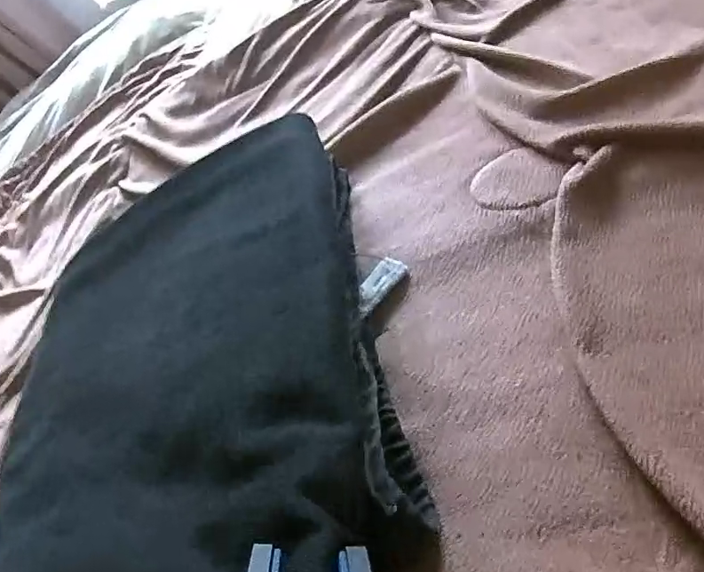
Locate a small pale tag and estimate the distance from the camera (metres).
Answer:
(383, 282), 0.252 metres

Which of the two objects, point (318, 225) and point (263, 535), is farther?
point (318, 225)

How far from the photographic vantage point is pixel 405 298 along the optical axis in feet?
0.796

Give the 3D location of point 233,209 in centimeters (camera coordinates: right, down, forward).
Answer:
(-6.4, -4.4, 30.1)

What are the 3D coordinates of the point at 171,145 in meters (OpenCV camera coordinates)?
(-0.190, -0.161, 0.575)

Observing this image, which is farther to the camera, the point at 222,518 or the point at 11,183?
the point at 11,183

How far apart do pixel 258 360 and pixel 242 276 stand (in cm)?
5.9

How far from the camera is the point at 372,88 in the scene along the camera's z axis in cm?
42.5

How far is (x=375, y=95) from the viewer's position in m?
0.414

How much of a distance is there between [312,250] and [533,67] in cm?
21.3

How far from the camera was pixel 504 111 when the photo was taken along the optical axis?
0.310 meters

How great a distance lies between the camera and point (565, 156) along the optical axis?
0.258m

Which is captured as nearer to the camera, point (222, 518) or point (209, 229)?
point (222, 518)

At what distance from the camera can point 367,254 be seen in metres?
0.278

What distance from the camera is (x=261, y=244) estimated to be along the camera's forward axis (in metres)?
0.265

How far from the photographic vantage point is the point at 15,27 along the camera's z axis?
137.9 cm

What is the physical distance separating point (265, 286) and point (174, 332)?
4.6 centimetres

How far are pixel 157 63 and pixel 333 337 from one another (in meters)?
0.938
